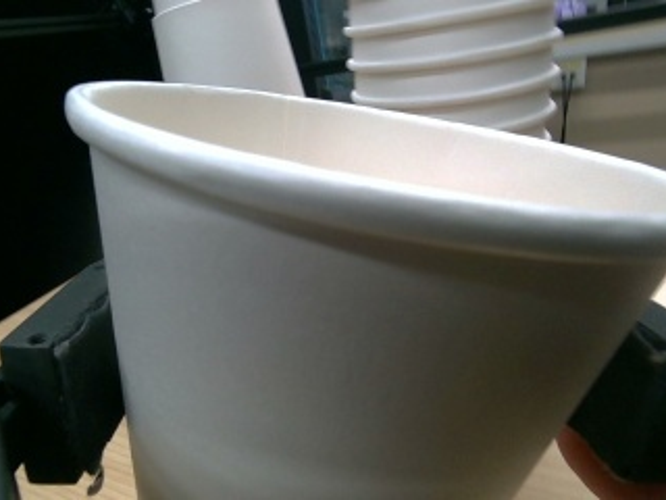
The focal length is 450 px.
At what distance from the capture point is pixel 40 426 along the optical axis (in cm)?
6.2

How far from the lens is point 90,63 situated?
1201 mm

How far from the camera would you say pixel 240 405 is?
0.052 meters

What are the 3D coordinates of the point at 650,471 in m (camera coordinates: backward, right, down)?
(-0.072, 0.048, 0.034)

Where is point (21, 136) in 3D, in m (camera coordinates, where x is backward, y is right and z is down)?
(-1.054, -0.772, -0.282)

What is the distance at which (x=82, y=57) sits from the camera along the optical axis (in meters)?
1.177

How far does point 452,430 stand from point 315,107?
0.267ft

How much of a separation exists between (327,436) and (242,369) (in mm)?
13

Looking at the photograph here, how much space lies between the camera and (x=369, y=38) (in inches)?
7.35

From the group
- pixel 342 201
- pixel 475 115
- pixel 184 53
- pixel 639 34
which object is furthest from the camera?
pixel 639 34

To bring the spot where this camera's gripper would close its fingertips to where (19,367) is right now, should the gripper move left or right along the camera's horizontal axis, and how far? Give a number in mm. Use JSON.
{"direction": "left", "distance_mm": 43}

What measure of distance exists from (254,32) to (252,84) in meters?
0.024

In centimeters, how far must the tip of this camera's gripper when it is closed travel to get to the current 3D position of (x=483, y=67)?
11.0

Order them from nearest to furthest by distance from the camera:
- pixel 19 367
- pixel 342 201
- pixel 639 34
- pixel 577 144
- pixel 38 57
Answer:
pixel 342 201 → pixel 19 367 → pixel 38 57 → pixel 639 34 → pixel 577 144

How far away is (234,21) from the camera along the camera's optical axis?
0.206 metres

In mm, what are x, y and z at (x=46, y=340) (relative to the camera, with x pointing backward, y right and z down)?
(-61, -41, 13)

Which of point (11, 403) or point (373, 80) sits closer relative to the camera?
point (11, 403)

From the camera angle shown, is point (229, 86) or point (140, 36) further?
point (140, 36)

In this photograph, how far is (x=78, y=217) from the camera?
120.7 cm

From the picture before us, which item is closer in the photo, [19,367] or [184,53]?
[19,367]

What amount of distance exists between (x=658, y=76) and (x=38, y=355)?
1.651 metres

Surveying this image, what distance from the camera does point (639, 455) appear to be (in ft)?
0.234

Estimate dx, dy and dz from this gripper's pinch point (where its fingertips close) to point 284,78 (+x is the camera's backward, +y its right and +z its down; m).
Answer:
(-0.114, -0.024, -0.093)

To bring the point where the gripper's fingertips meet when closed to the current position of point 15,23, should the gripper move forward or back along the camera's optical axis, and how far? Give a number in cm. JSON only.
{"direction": "forward", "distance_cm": 88.6}

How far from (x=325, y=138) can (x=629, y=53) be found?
1552 mm

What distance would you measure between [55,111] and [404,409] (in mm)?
1363

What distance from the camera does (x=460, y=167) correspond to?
0.106 metres
